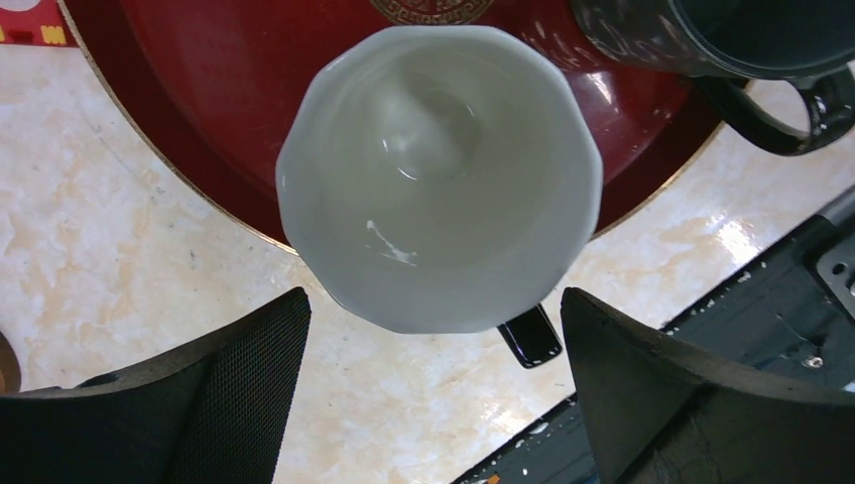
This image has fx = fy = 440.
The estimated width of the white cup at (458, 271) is 8.3 centimetres.
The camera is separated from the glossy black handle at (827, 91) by 13.8 centimetres.
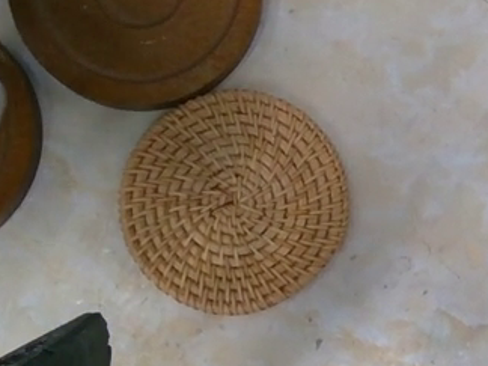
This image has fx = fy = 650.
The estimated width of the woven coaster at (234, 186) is 9.8 centimetres.
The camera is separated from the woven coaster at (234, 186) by 28.6 centimetres.
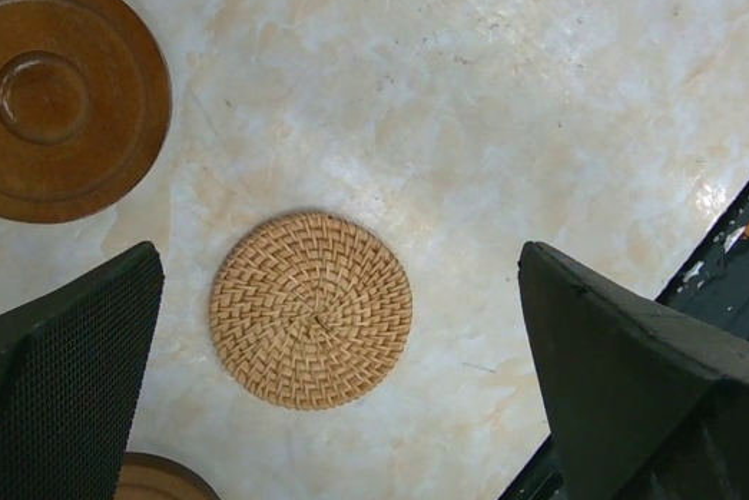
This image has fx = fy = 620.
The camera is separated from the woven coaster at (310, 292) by 30.0 centimetres.
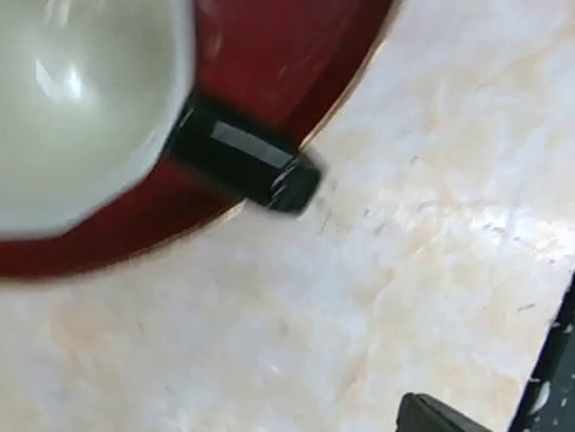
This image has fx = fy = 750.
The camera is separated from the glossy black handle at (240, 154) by 16.8 centimetres.
